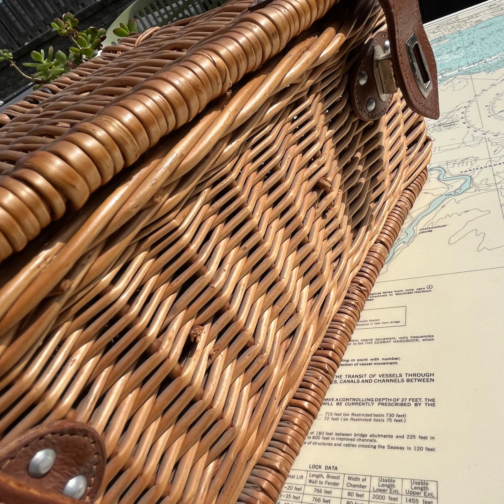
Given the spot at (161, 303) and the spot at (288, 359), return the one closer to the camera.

The spot at (161, 303).

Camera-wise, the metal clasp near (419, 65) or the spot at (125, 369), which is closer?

The spot at (125, 369).

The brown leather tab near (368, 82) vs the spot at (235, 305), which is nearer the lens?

The spot at (235, 305).

